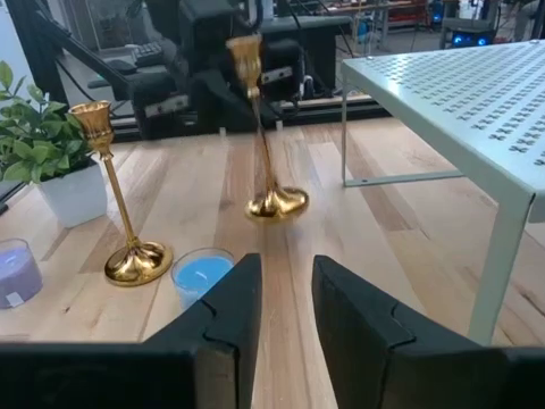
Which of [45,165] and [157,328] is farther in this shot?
[45,165]

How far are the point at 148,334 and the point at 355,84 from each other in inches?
11.15

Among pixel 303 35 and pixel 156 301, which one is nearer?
pixel 156 301

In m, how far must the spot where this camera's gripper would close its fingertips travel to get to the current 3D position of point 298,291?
0.219

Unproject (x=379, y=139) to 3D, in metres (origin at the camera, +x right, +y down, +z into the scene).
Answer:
(0.177, -0.108, 0.626)

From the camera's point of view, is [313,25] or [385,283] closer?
[385,283]

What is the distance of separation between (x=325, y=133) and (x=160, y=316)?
46.8cm

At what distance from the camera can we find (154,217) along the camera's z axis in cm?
44.8

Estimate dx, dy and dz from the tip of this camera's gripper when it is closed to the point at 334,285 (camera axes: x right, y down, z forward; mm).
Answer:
(9, -1, -26)

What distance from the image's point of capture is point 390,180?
48.9 centimetres

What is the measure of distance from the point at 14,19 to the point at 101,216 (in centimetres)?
40.8

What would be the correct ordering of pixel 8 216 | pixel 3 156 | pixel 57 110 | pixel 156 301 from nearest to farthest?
pixel 156 301, pixel 3 156, pixel 57 110, pixel 8 216

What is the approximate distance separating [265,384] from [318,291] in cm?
17.8

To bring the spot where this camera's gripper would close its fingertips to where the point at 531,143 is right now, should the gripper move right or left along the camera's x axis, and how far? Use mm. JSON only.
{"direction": "right", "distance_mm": 113}

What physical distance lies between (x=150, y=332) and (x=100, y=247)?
154mm

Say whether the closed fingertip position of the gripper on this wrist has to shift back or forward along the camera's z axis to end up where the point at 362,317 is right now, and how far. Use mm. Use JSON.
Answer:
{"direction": "back", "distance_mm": 41}

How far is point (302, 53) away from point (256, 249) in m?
0.215

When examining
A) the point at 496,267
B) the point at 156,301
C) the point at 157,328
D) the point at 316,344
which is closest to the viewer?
the point at 496,267

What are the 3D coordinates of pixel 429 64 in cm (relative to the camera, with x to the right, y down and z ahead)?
(14.9, -13.3, 35.8)

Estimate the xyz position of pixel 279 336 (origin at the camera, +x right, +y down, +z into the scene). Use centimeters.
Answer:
(0.5, 10.0, 27.8)

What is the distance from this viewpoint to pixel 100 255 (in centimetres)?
38.4

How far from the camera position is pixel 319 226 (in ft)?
1.334

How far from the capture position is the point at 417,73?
1.072 feet

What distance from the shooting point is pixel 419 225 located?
1.295 ft

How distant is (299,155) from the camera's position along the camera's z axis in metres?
0.591

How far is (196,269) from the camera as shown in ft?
0.958

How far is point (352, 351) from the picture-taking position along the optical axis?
7.4cm
